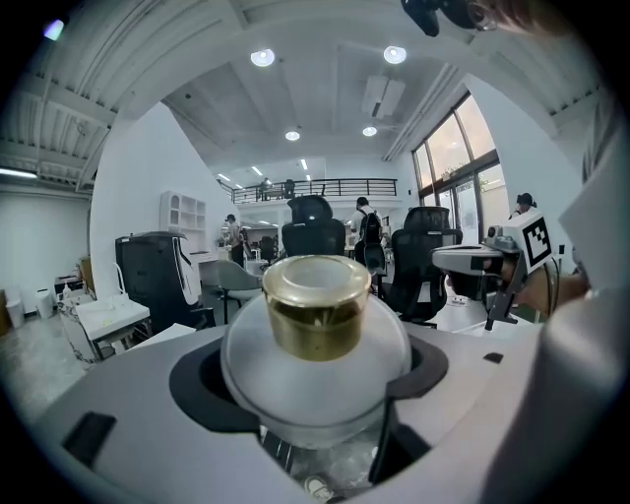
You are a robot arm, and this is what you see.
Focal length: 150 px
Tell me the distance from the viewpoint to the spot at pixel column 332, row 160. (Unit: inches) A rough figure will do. 234
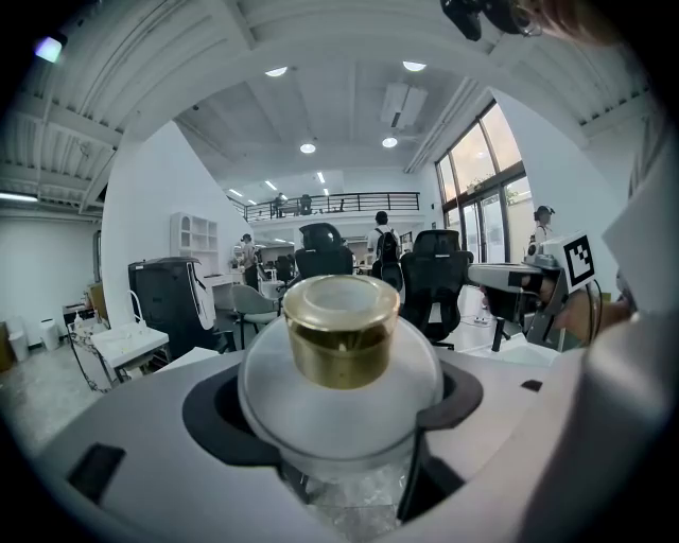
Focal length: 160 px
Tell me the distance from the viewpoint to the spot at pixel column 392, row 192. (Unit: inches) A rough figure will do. 238
